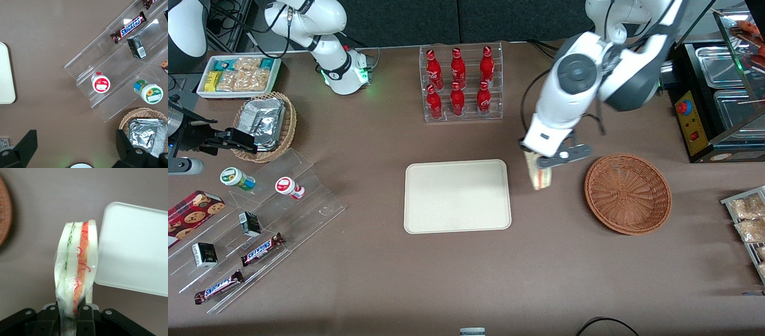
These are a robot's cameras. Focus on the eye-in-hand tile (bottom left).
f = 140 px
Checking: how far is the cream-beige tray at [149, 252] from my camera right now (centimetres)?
roughly 43.1 centimetres
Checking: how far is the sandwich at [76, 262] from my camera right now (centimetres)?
roughly 13.5 centimetres
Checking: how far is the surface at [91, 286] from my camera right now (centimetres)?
roughly 14.1 centimetres
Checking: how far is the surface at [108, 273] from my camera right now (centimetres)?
roughly 44.9 centimetres
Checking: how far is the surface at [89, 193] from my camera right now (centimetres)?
roughly 40.2 centimetres
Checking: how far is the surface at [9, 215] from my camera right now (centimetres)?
roughly 36.8 centimetres
